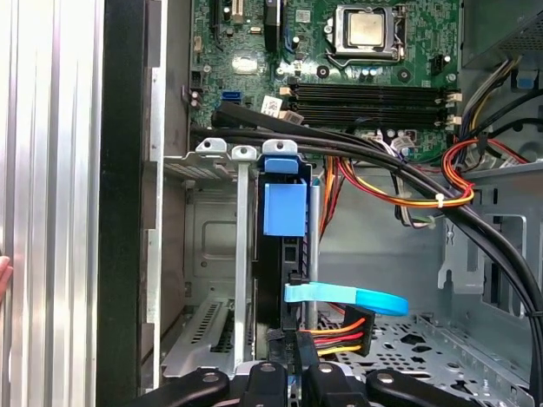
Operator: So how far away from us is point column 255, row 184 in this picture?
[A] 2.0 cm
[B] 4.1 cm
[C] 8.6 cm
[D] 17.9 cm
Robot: D
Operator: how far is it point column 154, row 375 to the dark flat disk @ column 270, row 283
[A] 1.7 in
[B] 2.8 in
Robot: B
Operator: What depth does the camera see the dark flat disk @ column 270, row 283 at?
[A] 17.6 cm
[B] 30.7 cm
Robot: A
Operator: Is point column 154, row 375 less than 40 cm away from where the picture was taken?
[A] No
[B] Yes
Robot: B
